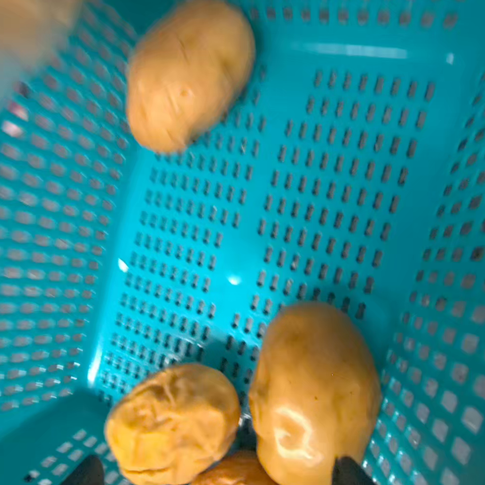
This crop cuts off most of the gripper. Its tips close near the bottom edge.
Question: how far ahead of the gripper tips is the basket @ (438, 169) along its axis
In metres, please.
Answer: Approximately 0.124 metres

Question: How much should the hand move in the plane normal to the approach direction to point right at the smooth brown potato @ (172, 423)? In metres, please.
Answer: Left 0.028 metres / down 0.057 metres

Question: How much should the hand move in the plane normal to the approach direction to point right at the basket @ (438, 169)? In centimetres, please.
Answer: Right 11.5 centimetres / up 5.9 centimetres

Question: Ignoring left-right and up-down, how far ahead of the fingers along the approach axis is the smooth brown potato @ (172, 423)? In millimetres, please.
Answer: Approximately 66 millimetres

